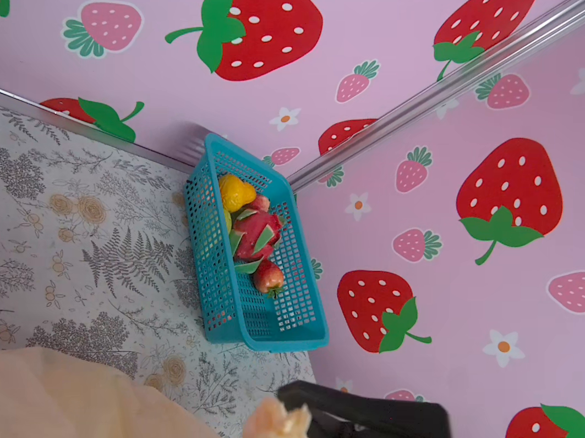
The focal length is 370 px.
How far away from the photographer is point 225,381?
1.876 ft

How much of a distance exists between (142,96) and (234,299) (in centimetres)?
32.6

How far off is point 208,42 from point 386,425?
520 millimetres

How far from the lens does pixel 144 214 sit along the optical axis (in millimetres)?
578

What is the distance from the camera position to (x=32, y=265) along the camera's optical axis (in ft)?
1.327

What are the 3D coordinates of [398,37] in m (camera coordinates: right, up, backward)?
(0.173, 0.278, -0.658)

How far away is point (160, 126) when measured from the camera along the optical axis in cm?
64.1

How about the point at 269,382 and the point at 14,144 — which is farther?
the point at 269,382

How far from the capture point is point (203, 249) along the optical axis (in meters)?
0.608

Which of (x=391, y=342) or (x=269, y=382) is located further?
(x=391, y=342)

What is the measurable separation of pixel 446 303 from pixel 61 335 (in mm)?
667

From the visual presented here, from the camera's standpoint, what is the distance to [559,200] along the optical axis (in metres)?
0.676

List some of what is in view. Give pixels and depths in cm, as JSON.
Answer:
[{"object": "basket", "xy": [277, 325], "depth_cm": 73.6}]

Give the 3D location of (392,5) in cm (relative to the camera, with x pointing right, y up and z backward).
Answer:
(14.7, 29.5, -59.6)

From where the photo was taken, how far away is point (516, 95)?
2.445 ft

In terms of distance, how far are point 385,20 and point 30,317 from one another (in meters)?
0.623

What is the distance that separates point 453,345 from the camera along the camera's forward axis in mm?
721
